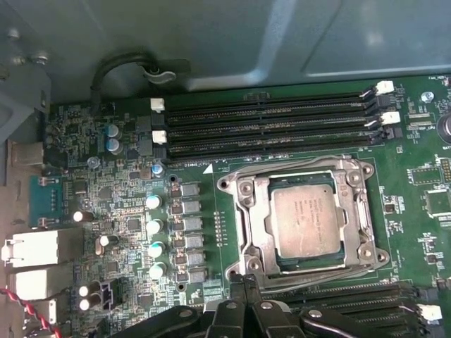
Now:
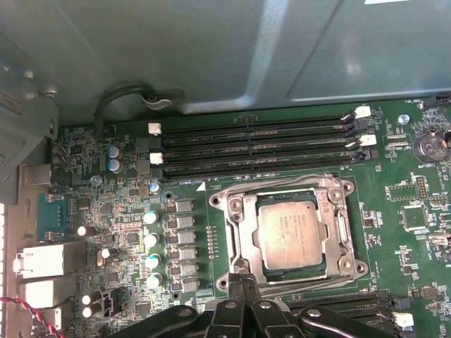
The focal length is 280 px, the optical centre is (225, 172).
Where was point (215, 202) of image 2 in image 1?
[224, 185]
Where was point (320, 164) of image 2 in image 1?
[337, 145]
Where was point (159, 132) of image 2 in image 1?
[162, 108]
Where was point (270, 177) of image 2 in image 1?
[283, 158]
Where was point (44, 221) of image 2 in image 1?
[37, 206]
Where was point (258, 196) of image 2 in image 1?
[270, 179]
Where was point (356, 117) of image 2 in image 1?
[378, 93]
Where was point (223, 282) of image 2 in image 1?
[233, 272]
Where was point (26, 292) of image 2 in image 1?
[16, 282]
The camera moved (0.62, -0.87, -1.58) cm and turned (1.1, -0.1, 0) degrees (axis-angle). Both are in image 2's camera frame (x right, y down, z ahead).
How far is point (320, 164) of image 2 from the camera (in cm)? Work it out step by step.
Match in image 1: (337, 145)
Lens distortion: small
With the camera's turn undone = (337, 145) rotated by (-1.1, 0.1, 0) degrees = (337, 150)
Parallax in x = 337 - 320 = 17 px
Pixels from centre = 337 - 225 = 112 px
Depth = (focal length * move right - pixels from centre * move ahead) / parallax = (280 * 0.62 - 112 * (-1.58)) / 17 = (173.6 - (-176.96)) / 17 = 350.56 / 17 = 20.6 cm
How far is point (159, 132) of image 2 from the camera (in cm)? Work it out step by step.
Match in image 1: (162, 108)
Lens distortion: small
With the camera's turn undone = (162, 108) rotated by (-1.1, 0.1, 0) degrees = (163, 114)
Parallax in y = 114 - 132 = -18 px
Pixels from centre = 114 - 172 = -58 px
Depth = (focal length * move down - pixels from centre * move ahead) / parallax = (280 * (-0.87) - (-58) * (-1.58)) / (-18) = (-243.6 - 91.64) / (-18) = -335.24 / (-18) = 18.6 cm
